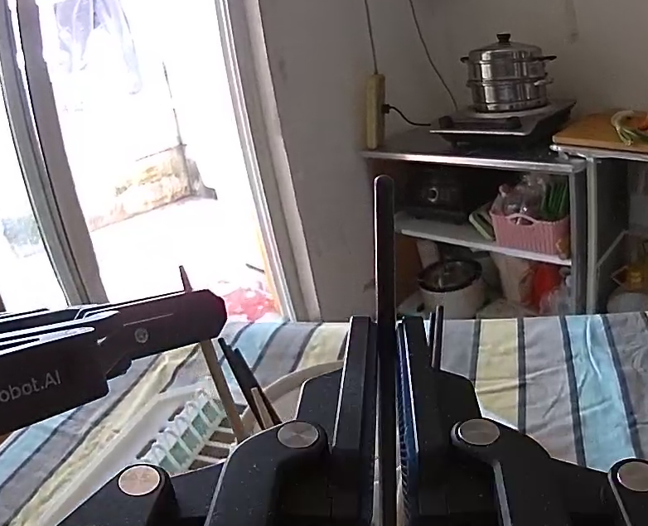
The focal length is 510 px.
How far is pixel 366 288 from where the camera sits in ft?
5.82

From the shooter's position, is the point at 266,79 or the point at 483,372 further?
the point at 266,79

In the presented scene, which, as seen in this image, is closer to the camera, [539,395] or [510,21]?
[539,395]

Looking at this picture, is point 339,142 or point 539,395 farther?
point 339,142

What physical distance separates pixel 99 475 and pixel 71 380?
42.3 cm

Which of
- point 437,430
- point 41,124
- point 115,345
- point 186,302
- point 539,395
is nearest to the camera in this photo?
point 437,430

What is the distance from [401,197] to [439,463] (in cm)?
168.2

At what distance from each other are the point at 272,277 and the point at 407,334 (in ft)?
5.29

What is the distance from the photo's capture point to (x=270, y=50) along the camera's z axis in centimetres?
133.9

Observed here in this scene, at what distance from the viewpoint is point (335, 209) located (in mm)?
1605

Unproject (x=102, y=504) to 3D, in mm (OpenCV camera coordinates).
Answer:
(-34, 37, 66)

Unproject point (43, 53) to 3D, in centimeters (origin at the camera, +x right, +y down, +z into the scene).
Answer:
(-70.1, -48.1, 103.3)

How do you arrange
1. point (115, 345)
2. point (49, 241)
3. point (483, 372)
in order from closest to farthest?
point (115, 345) → point (483, 372) → point (49, 241)

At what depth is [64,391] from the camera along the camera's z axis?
11.0 centimetres

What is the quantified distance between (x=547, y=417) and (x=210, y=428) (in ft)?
1.09

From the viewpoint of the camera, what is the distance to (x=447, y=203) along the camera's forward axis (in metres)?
1.58

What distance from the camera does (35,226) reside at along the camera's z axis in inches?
46.67

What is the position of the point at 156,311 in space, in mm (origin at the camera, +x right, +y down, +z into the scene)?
(-57, 17, 165)

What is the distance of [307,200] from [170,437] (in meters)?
1.11

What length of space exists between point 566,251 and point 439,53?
2.967ft

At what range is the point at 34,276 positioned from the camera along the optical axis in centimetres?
120.8

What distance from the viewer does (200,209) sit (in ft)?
11.24

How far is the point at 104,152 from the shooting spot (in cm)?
287.7
